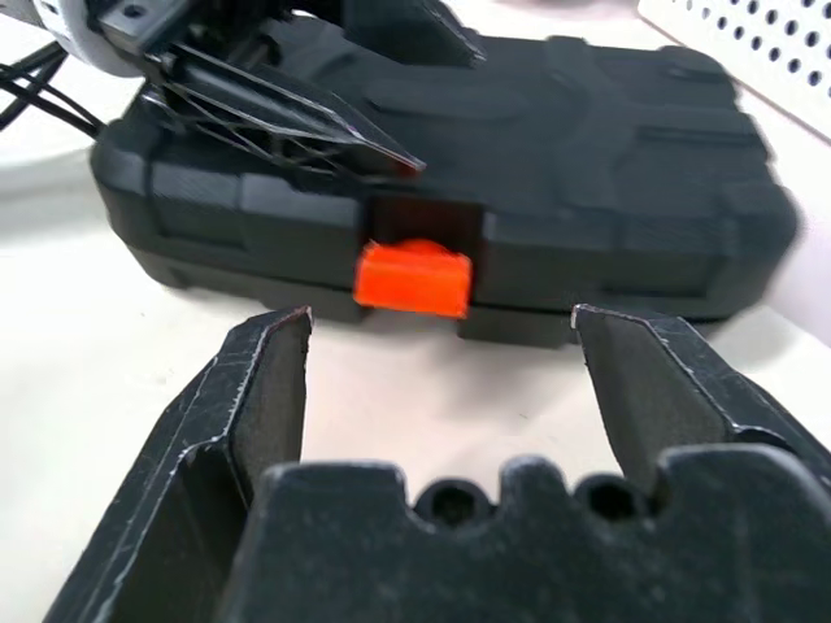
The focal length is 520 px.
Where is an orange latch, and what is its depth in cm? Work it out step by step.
Pixel: (413, 275)
Edge pixels: (358, 268), (471, 283)
Size in pixels = sqrt((471 - 358)**2 + (283 - 268)**2) = 114 px
Actual size ~ 3.3 cm
Depth = focal length * actual size / size in pixels = 520 * 3.3 / 114 = 15.1 cm
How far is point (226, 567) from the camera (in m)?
0.06
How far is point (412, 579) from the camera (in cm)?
4.5
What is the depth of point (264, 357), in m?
0.07
